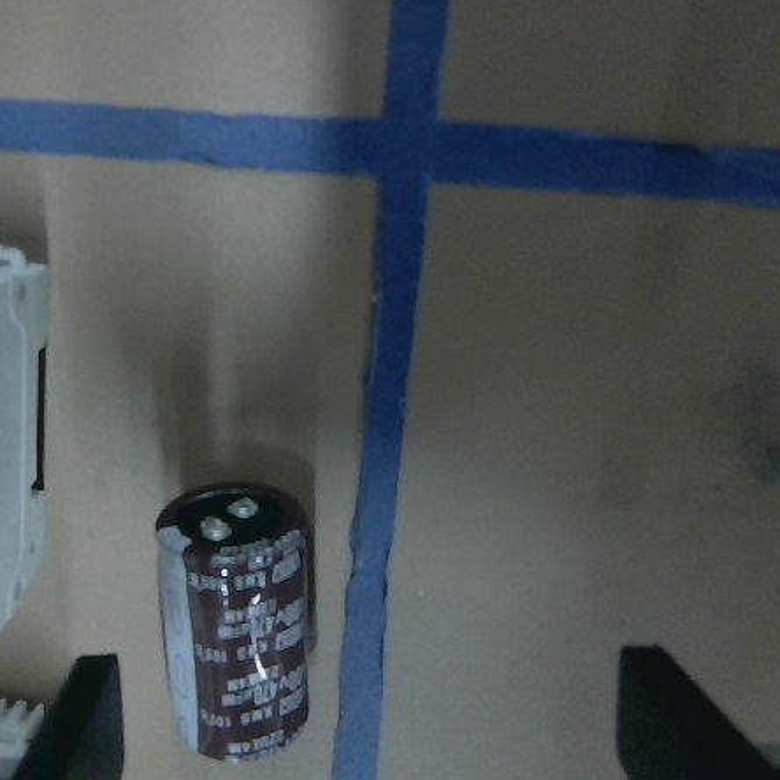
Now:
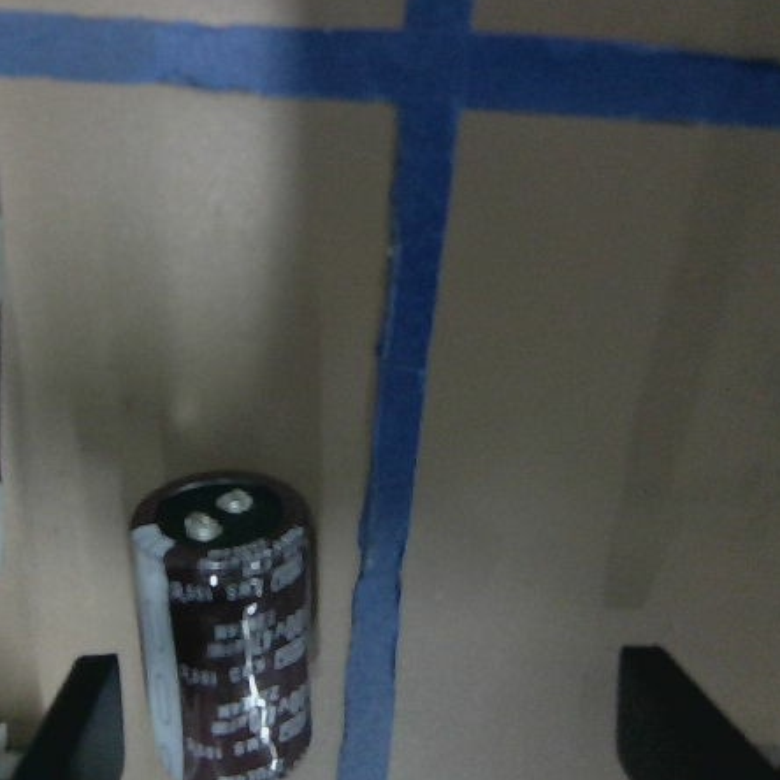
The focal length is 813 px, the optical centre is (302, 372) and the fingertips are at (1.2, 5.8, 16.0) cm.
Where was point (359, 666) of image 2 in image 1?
[352, 654]
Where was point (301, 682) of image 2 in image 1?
[298, 663]
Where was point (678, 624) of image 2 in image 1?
[630, 618]
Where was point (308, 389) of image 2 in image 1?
[306, 412]
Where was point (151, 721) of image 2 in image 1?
[171, 695]
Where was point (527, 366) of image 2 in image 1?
[491, 395]
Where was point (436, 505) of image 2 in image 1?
[416, 514]
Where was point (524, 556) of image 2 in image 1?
[493, 558]
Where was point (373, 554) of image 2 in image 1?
[363, 556]
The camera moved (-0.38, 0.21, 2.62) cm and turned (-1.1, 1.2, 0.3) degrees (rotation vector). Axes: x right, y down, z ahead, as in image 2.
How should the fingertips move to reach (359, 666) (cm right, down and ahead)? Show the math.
In image 1: (352, 654)
Lens distortion: small
With the camera's turn undone = (352, 654) rotated by (1.1, -1.2, -0.3) degrees = (336, 636)
Shift in y = 636 - 666 = -30 px
Pixels from centre = 636 - 372 = 264 px
Depth = (focal length · move down - pixels from centre · move ahead) / shift = (813 · 0.21 - 264 · 2.62) / (-30) = (170.73 - 691.68) / (-30) = -520.95 / (-30) = 17.4 cm
Right of the camera = (x - centre x) · depth / focal length = (359 - 302) · 17.4 / 813 = 1.2 cm
Down from the camera = (y - centre y) · depth / focal length = (666 - 372) · 17.4 / 813 = 6.3 cm
From the fingertips = (right, down, depth) - fingertips = (1.2, 6.3, 17.4) - (1.2, 5.8, 16.0) = (0.0, 0.5, 1.4) cm
Between the fingers? maybe
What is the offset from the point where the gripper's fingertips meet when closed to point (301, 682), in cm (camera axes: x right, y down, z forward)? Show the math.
In image 1: (298, 663)
Lens distortion: small
With the camera's turn undone = (298, 663) rotated by (1.1, -1.2, -0.3) degrees = (283, 646)
Shift in y = 646 - 682 = -36 px
Pixels from centre = 646 - 372 = 274 px
Depth = (focal length · move down - pixels from centre · move ahead) / shift = (813 · 0.21 - 274 · 2.62) / (-36) = (170.73 - 717.88) / (-36) = -547.15 / (-36) = 15.2 cm
Right of the camera = (x - centre x) · depth / focal length = (301 - 302) · 15.2 / 813 = 0.0 cm
Down from the camera = (y - centre y) · depth / focal length = (682 - 372) · 15.2 / 813 = 5.8 cm
From the fingertips = (right, down, depth) - fingertips = (0.0, 5.8, 15.2) - (1.2, 5.8, 16.0) = (-1.2, 0.0, -0.8) cm
Between the fingers? yes
